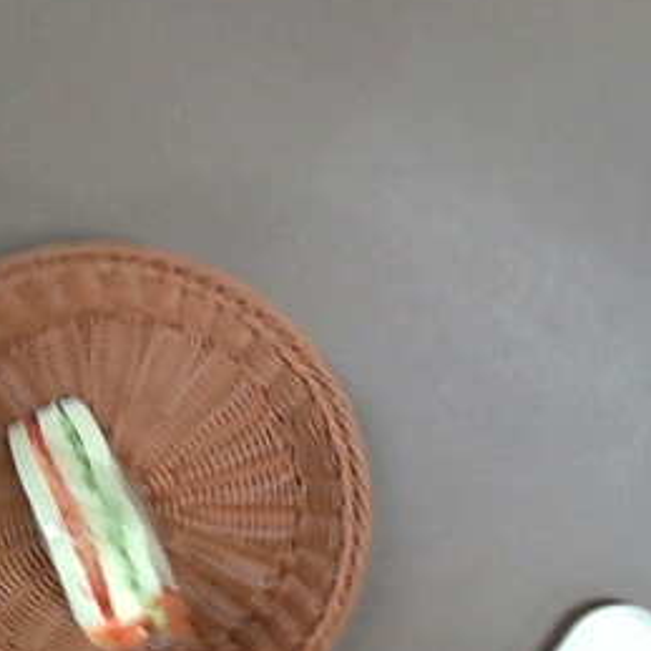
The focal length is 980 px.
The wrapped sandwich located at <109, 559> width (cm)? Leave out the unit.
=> 5.3
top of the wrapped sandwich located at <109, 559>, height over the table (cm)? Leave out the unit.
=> 12.9
